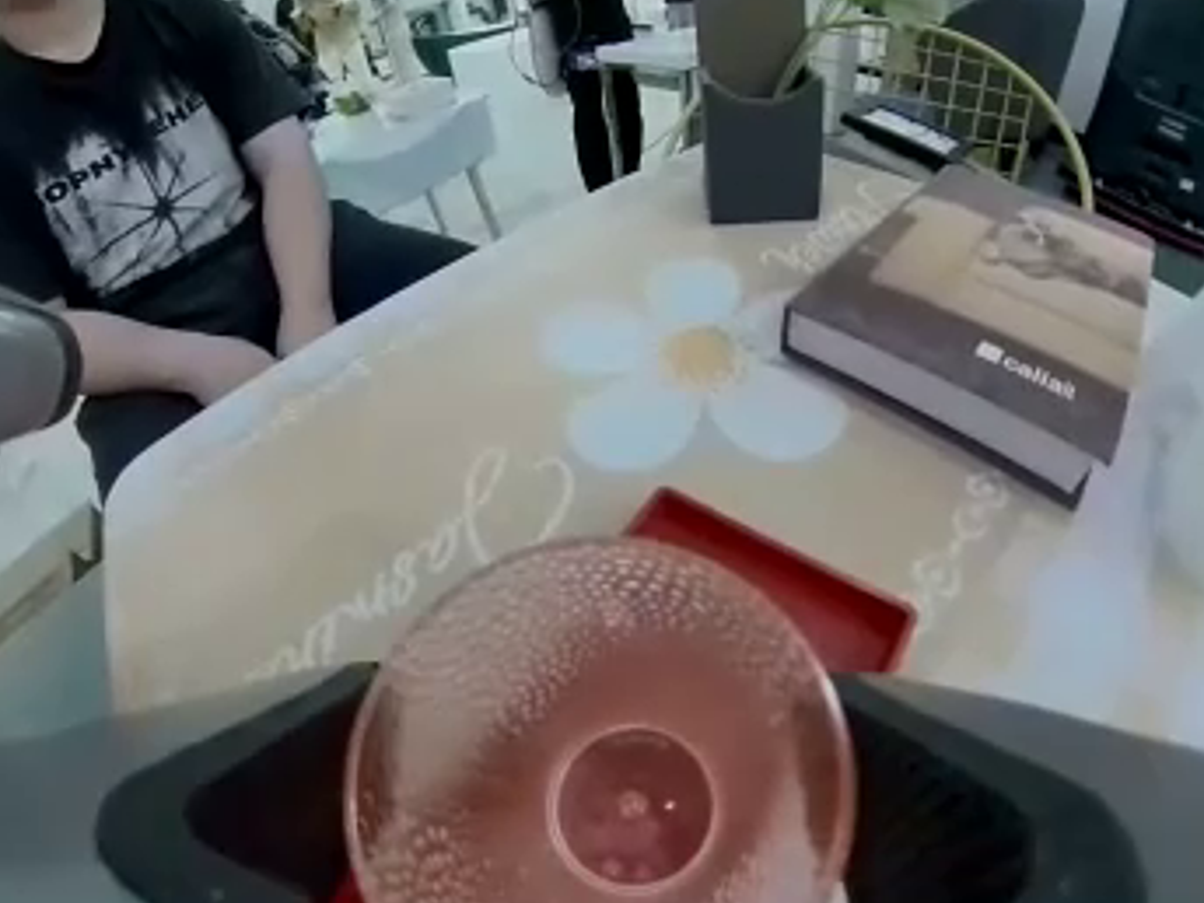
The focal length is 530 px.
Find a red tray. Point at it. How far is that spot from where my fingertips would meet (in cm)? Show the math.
Where the fingertips would meet: pixel (569, 656), depth ≈ 10.7 cm
Red tray: pixel (862, 631), depth ≈ 16.0 cm
Forward = object depth − fingertip depth = 16.0 − 10.7 = 5.3 cm
Right of the fingertips ≈ 9.5 cm
Down from the fingertips ≈ 2.2 cm
Total distance = √(forward² + right² + down²) = √(5.3² + 9.5² + 2.2²) = 11.1 cm
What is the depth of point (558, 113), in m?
3.298
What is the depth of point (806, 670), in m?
0.090
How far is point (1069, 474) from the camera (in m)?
0.175
